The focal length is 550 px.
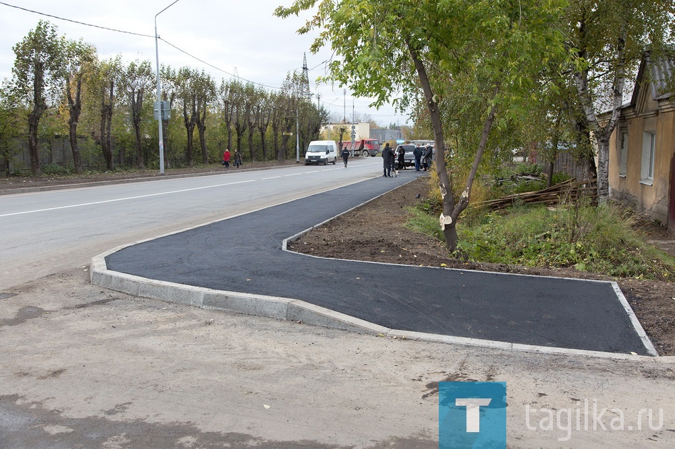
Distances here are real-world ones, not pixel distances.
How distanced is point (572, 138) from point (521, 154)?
18.2 feet

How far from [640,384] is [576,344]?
0.81 meters

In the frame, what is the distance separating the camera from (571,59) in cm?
921

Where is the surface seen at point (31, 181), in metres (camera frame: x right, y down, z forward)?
(-13.81, -1.96, 25.02)

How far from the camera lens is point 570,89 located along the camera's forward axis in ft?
45.7

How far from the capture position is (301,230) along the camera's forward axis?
11.0 m

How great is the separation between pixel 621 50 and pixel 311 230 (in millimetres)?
8877

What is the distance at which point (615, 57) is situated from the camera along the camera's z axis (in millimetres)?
13727

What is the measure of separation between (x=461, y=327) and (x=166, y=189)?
18058mm

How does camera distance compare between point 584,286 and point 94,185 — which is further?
point 94,185

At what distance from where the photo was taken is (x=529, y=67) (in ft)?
26.2

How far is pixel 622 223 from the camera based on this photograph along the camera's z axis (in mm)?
9219

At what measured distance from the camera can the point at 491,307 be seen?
5898 millimetres

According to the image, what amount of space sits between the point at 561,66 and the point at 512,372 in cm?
652

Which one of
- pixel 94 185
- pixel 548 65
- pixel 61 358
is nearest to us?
pixel 61 358

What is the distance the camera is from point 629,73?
14.4 meters

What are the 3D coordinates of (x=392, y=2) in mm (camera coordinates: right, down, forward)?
(721, -2914, 7266)

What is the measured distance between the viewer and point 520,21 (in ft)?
24.2

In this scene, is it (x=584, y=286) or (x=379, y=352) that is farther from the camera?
(x=584, y=286)

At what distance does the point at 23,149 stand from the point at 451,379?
2990 centimetres

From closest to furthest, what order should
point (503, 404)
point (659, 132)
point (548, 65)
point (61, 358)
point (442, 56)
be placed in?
point (503, 404)
point (61, 358)
point (442, 56)
point (548, 65)
point (659, 132)

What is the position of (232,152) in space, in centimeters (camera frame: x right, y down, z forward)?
(-1006, -689, 5316)

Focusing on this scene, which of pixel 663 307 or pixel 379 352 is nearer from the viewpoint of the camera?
pixel 379 352
